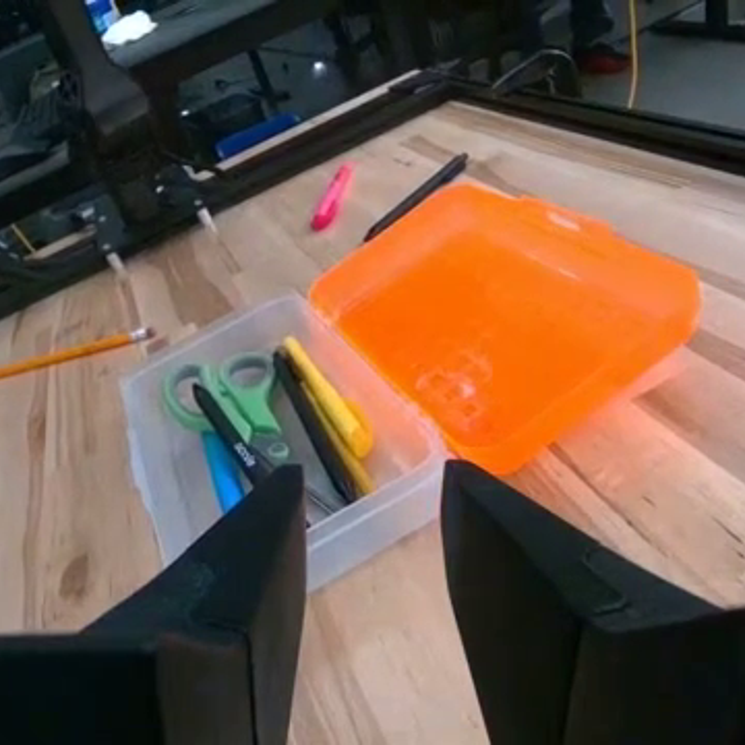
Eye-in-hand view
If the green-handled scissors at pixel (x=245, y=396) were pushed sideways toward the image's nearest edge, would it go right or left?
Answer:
left
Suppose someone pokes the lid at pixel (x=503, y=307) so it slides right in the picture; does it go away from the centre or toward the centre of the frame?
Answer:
away from the centre
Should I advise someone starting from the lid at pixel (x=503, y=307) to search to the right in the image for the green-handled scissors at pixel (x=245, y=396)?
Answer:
no
